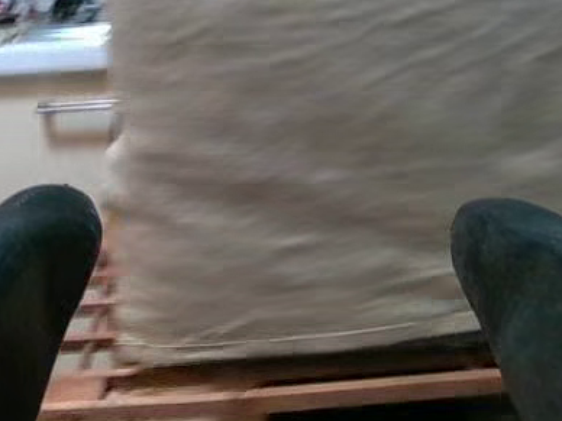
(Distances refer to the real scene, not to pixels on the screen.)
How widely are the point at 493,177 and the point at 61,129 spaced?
0.638 metres

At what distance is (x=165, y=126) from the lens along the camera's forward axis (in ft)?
1.107

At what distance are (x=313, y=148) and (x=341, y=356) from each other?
0.157 m

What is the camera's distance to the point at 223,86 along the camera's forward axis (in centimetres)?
33.0

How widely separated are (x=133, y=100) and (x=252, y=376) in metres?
0.210

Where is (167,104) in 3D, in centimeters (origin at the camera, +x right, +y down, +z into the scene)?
(-6.6, -6.1, 33.3)

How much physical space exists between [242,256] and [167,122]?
99mm

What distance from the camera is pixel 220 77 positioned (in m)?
0.327

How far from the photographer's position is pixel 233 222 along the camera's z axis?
366mm

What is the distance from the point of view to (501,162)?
0.377 metres

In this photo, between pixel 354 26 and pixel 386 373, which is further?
pixel 386 373

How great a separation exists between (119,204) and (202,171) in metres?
0.060

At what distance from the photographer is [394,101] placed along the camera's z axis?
0.347 metres

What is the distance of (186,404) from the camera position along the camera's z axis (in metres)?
0.390

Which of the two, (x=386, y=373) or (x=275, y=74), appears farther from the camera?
(x=386, y=373)

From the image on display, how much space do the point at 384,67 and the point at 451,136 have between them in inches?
2.46

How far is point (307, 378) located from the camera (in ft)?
1.390

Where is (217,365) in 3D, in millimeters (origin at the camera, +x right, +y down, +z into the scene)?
(-45, 108, 420)

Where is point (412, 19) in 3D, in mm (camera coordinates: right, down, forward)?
(73, -107, 327)

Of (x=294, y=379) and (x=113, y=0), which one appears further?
(x=294, y=379)

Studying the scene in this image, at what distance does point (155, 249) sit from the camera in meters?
0.373
